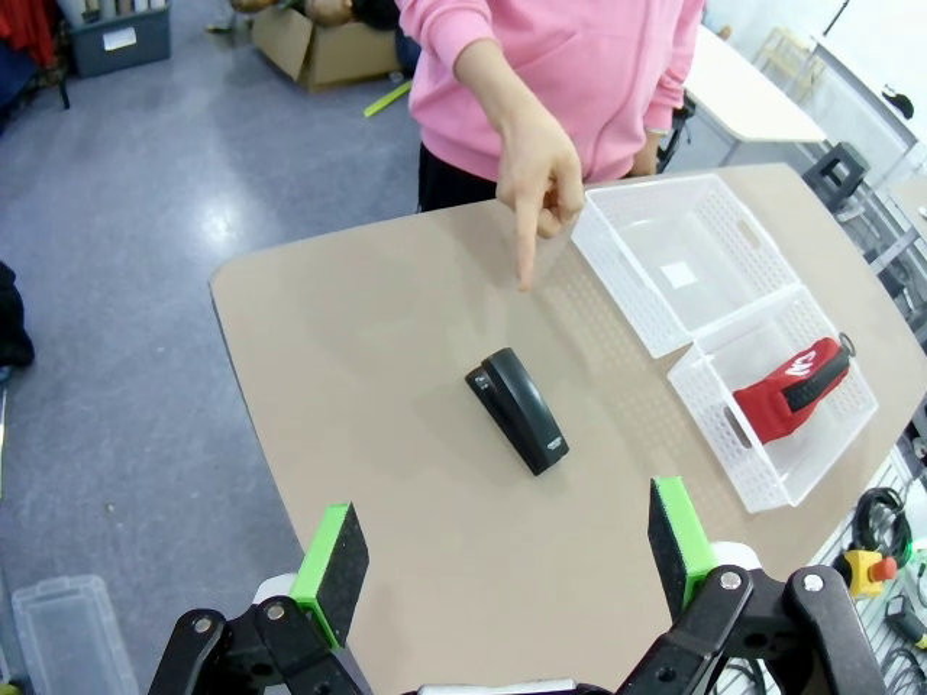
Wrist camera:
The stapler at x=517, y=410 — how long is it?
approx. 11.1 centimeters
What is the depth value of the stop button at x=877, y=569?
approx. 60.2 centimeters
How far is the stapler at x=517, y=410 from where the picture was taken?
approx. 46.3 centimeters
